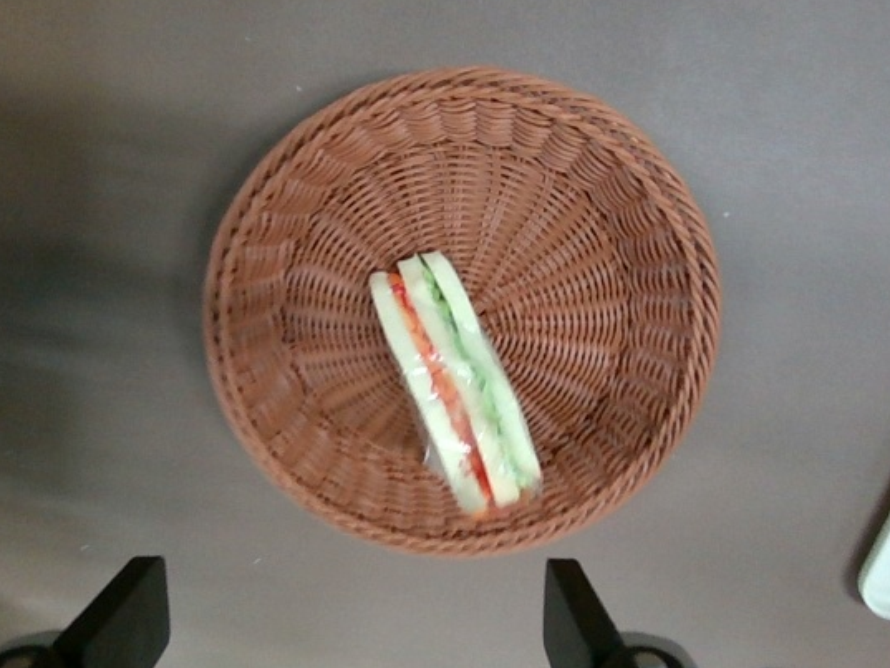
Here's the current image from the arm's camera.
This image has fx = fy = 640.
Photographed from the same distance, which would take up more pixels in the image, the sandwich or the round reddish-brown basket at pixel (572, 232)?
the round reddish-brown basket
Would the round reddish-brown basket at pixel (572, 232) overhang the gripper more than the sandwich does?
yes
